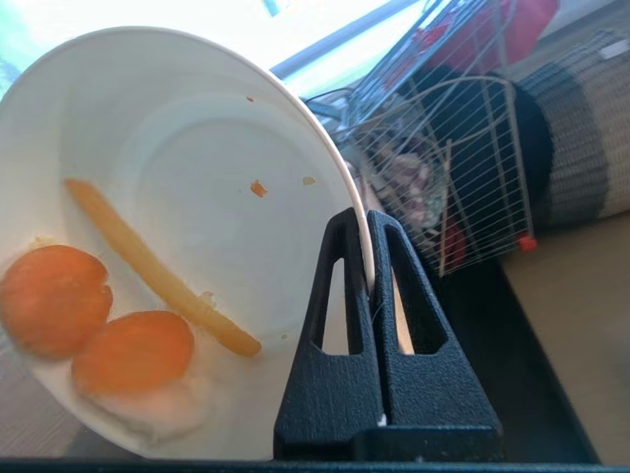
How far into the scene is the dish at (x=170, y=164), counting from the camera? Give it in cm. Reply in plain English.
The camera is separated from the dish at (x=170, y=164) by 15.4 cm.
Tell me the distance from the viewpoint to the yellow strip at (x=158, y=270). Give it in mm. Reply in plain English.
The camera sees the yellow strip at (x=158, y=270) at a depth of 160 mm.
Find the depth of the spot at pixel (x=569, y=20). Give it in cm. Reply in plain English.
Looking through the camera, the spot at pixel (x=569, y=20) is about 100.7 cm away.
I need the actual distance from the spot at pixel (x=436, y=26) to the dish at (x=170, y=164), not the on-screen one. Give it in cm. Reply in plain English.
The estimated distance from the dish at (x=170, y=164) to the spot at pixel (x=436, y=26) is 87.3 cm.
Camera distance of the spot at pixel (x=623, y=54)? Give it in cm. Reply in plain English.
The camera is separated from the spot at pixel (x=623, y=54) by 84.9 cm.
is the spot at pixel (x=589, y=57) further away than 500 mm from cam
yes
